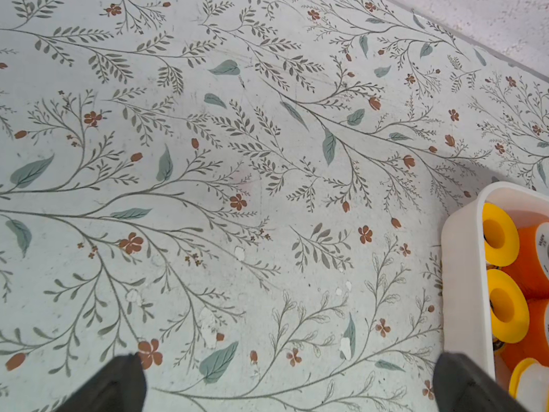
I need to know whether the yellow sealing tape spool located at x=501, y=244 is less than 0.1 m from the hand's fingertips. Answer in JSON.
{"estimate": false}

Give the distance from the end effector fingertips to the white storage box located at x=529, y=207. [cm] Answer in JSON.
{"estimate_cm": 35.8}

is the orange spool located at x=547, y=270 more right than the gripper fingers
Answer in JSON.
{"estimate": true}

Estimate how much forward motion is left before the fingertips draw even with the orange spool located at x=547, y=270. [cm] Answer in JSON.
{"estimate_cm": 19.4}

